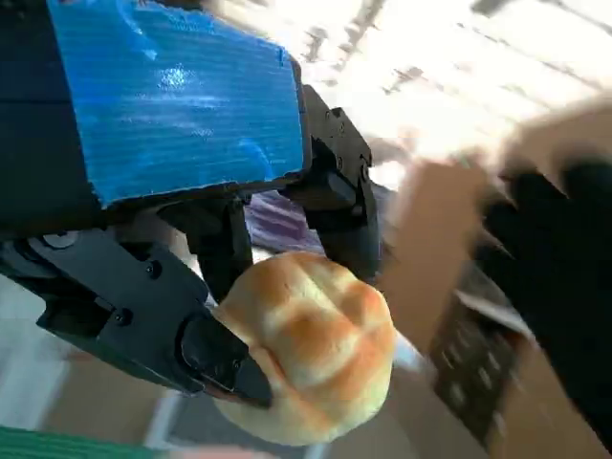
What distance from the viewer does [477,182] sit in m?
3.773

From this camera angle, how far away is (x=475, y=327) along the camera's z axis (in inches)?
117.14

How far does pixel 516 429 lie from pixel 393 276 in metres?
2.310

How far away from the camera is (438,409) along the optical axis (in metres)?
2.775

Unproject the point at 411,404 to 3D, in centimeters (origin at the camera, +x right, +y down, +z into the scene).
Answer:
(76.9, 124.5, 268.0)

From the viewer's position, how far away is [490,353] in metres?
2.688

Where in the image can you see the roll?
(311, 345)

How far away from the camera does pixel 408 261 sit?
4255 millimetres

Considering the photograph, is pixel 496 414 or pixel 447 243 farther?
pixel 447 243

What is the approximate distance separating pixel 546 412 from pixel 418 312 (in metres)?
1.825

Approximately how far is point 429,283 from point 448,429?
1.579 meters

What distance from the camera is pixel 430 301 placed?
3.721 m

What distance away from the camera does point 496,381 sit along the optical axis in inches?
98.76

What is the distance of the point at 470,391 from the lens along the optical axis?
271.3cm

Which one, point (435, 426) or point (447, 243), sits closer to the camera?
point (435, 426)

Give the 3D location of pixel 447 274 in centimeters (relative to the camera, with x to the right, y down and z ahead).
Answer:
(139.3, 42.1, 366.3)

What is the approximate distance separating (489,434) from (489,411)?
5.51 inches
